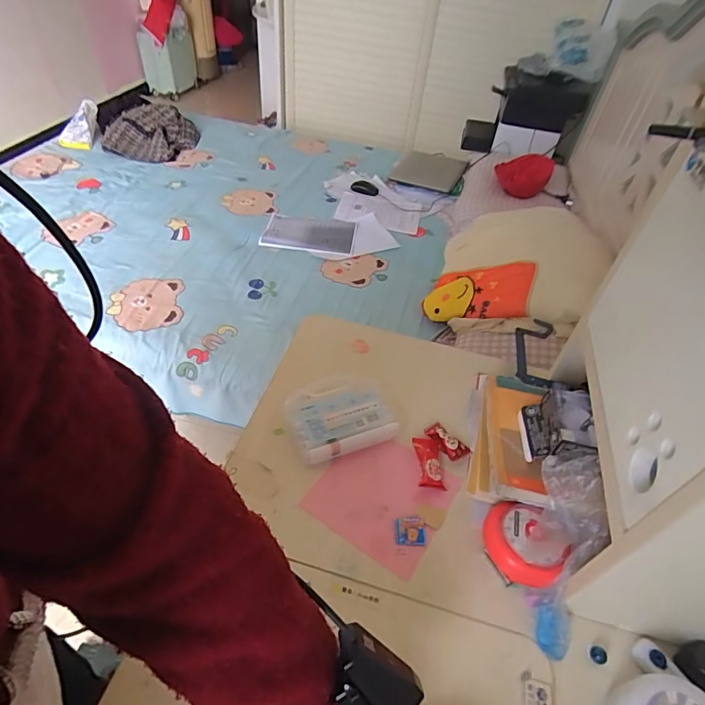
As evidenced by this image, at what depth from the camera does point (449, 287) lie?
117.2 centimetres

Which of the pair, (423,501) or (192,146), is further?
(192,146)

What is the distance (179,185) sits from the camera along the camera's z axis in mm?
1563

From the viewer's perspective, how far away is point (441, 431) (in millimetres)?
603

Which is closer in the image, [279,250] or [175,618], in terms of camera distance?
[175,618]

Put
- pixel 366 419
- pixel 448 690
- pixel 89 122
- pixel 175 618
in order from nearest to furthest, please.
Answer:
pixel 175 618
pixel 448 690
pixel 366 419
pixel 89 122

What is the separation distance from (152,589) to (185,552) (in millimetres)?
26

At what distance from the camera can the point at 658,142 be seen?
118.1cm

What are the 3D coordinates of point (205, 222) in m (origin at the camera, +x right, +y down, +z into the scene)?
(-0.469, -0.416, 1.427)

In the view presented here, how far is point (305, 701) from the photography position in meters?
0.283

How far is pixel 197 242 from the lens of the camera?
1.365 meters

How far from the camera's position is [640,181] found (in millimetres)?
1269

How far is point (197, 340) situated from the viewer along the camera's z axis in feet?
3.631

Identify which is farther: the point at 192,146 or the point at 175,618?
the point at 192,146

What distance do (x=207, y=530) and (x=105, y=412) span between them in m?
0.088

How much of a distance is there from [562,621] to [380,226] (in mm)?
1302

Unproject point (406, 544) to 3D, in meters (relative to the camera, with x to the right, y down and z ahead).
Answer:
(0.062, 0.219, 0.513)

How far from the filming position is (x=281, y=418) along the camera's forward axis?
0.604m

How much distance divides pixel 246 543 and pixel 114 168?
5.726 ft

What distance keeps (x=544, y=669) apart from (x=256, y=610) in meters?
0.337

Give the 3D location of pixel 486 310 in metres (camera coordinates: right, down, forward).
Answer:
(0.326, -0.102, 1.087)

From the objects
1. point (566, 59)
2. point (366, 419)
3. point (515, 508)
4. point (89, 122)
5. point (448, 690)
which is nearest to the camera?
point (448, 690)

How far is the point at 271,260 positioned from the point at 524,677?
3.778 feet
